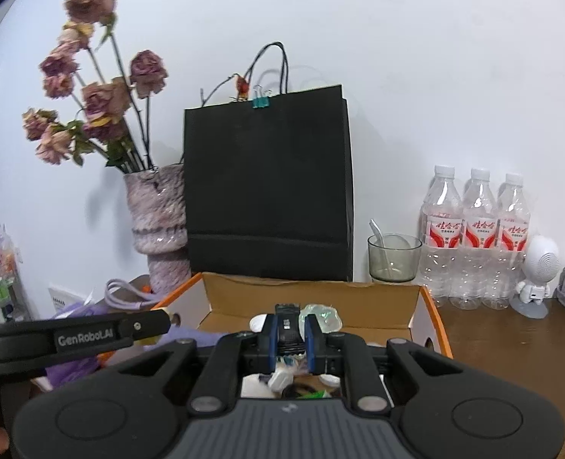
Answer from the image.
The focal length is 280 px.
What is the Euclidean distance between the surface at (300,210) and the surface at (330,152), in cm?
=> 8.5
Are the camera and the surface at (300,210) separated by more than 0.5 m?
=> no
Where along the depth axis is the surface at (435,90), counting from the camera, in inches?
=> 14.4
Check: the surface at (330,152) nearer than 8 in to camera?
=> no
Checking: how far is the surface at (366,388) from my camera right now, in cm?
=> 5.8
